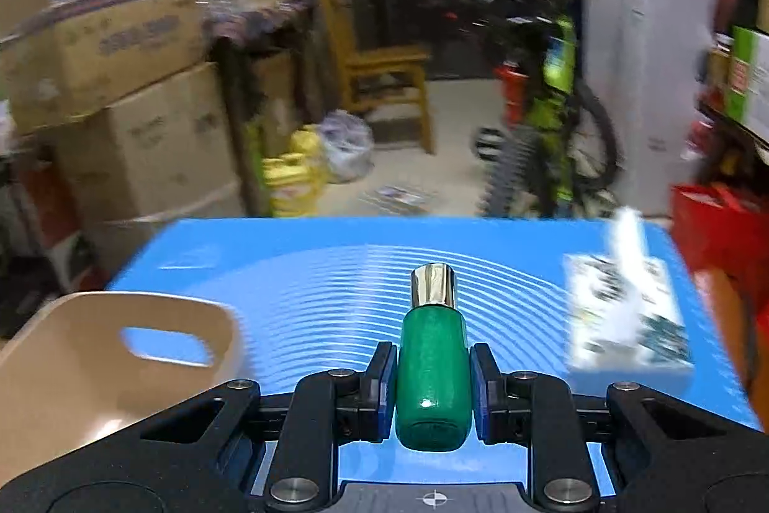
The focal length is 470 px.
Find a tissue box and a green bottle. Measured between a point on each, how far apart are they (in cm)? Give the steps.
Tissue box: at (624, 317), depth ≈ 28.5 cm
Green bottle: at (435, 372), depth ≈ 11.6 cm
Offset across the image ≈ 12.4 cm
Depth offset = 28.5 - 11.6 = 16.9 cm
Straight-line distance = sqrt(offset across the image^2 + depth offset^2) = sqrt(12.4^2 + 16.9^2) = 21.0 cm
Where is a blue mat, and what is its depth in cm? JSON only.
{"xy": [326, 272], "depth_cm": 49.1}
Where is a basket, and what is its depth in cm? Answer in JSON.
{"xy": [66, 372], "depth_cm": 27.4}
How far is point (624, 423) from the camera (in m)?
0.078
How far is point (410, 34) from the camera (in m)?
2.842
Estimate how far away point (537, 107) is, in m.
0.940
